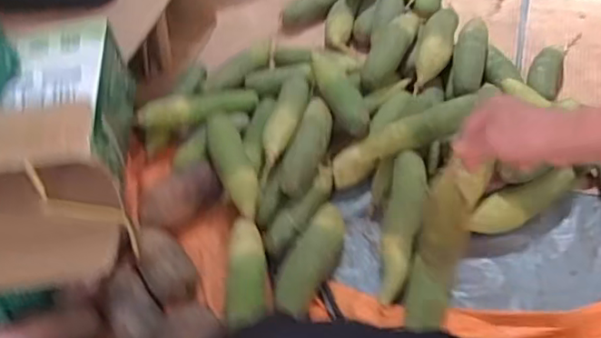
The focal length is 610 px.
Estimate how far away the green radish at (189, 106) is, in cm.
109.1
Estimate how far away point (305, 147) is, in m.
0.970
